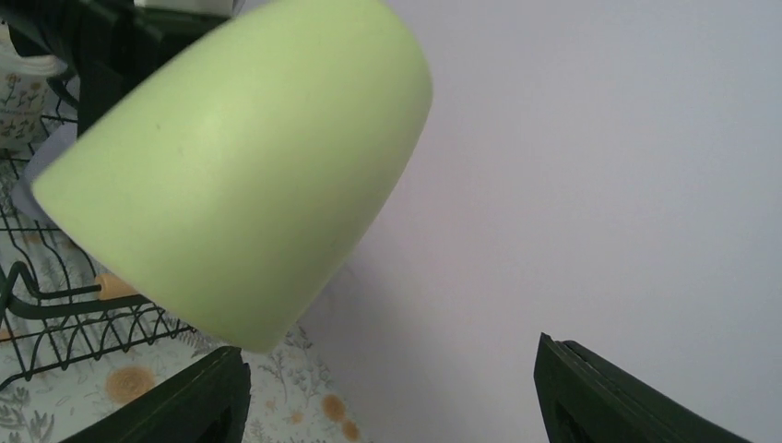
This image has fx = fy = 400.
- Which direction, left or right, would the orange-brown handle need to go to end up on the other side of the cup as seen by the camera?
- Right
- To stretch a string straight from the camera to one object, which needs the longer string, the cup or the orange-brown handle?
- The orange-brown handle
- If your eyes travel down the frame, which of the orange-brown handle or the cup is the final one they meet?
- The orange-brown handle
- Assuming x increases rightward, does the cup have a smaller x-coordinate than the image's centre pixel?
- Yes
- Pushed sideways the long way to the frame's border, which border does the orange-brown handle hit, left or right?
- Right
